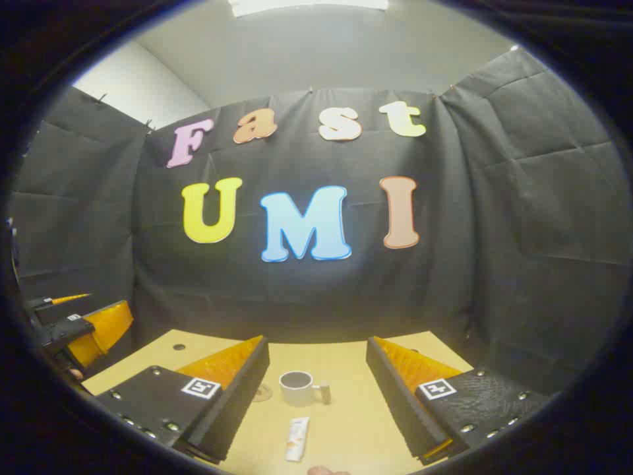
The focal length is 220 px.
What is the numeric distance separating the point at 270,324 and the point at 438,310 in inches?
27.75

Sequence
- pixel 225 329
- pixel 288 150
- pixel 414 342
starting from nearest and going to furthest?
pixel 414 342 < pixel 225 329 < pixel 288 150

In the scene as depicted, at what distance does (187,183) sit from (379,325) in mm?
1130

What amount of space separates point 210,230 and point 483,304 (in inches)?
46.08

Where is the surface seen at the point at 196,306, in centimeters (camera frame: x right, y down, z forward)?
(-53.2, 34.0, 78.2)

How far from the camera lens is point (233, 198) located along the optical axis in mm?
837

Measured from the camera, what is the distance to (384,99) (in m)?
0.893

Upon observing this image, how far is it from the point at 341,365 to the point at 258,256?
0.545m

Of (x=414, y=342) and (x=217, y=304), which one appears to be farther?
(x=217, y=304)

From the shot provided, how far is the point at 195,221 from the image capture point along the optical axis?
0.829 m

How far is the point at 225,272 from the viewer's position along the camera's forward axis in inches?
31.34

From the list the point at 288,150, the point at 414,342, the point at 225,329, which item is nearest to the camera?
the point at 414,342

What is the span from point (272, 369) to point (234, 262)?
484 millimetres

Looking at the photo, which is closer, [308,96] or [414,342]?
[414,342]

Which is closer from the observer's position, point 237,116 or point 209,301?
point 209,301

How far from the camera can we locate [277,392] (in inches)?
16.47

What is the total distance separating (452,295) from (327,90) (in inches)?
53.04

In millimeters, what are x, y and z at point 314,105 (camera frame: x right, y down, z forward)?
(-14, -782, 909)

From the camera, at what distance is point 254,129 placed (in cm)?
89.8

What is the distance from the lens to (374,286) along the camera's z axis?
0.773 m

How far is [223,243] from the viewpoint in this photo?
812 millimetres

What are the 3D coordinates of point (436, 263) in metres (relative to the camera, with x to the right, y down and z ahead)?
(0.492, 0.119, 0.767)

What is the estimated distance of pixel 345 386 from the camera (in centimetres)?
44.6
